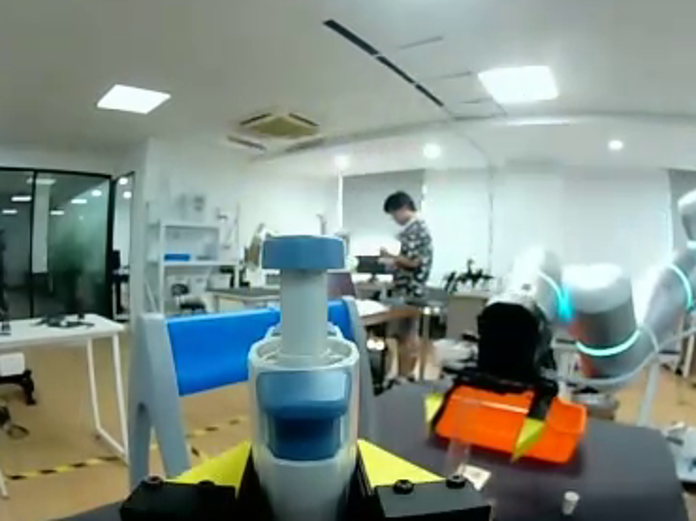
The distance from the camera to the spot at pixel x=510, y=83 comes out to 2.9 m.
The distance from the camera to the spot at pixel x=612, y=457 comes out to 0.6 m.
The distance from the camera to the spot at pixel x=31, y=119 comes out to 3.2 m.
The distance from the camera to the spot at pixel x=311, y=19 comes out to 2.3 m.
The distance from the camera to the spot at pixel x=593, y=508 comes out to 0.4 m.
The distance from the camera to the spot at pixel x=623, y=136 comes out to 3.4 m.
The range from the camera to the spot at pixel x=395, y=21 is 2.3 m.
